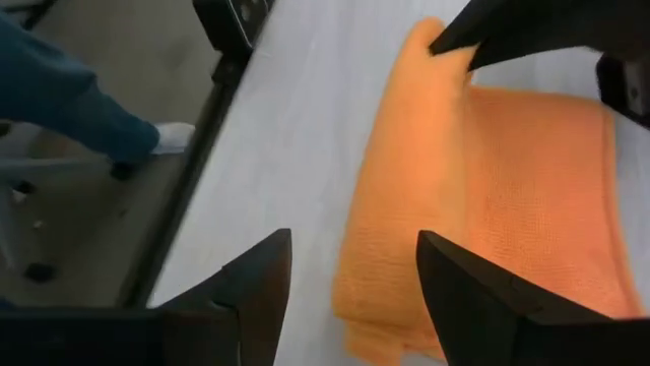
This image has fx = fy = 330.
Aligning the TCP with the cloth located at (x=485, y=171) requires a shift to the right.
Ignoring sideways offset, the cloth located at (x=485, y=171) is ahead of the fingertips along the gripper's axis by 3.1 in.
